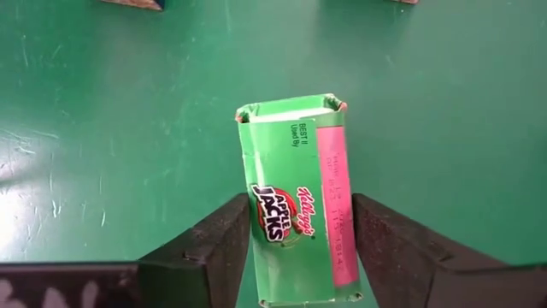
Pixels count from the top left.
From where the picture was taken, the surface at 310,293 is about 10 centimeters away.
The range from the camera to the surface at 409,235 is 7 centimeters.
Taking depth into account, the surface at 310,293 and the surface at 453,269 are 5 centimeters apart.
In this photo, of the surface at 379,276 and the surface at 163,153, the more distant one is the surface at 163,153.
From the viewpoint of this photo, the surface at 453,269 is 5 centimeters away.
